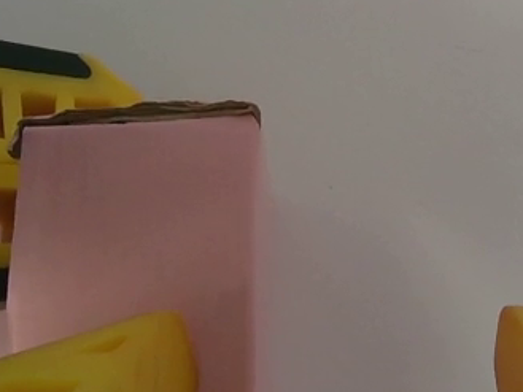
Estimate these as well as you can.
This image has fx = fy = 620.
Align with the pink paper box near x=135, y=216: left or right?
Easy: left.
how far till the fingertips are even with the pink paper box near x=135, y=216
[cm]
Approx. 1.1 centimetres.
